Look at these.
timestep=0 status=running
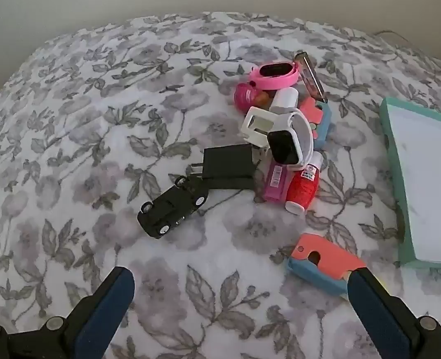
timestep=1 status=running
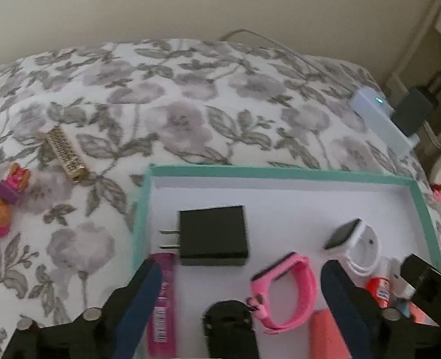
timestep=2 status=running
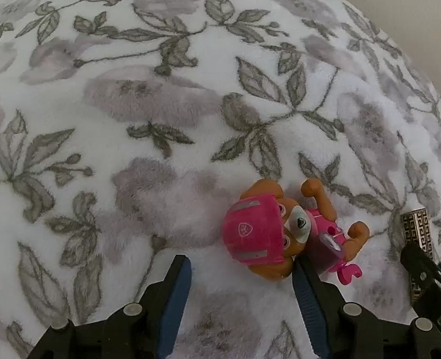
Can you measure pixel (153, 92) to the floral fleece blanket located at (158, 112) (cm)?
1.2 cm.
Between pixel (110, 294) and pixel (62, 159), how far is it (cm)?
7.7 cm.
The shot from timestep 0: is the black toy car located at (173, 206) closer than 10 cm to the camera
No.
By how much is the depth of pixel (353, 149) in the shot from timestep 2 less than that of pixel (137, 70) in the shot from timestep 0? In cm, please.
23.9 cm.
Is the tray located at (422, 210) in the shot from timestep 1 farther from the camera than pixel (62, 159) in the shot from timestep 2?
Yes.
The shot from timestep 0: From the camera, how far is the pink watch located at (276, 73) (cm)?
30.7 cm.
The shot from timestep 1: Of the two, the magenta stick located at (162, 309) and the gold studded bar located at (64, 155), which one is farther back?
The gold studded bar.
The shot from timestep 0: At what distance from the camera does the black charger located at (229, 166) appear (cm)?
25.2 cm.
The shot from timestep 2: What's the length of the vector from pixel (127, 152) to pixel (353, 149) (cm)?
15.0 cm.
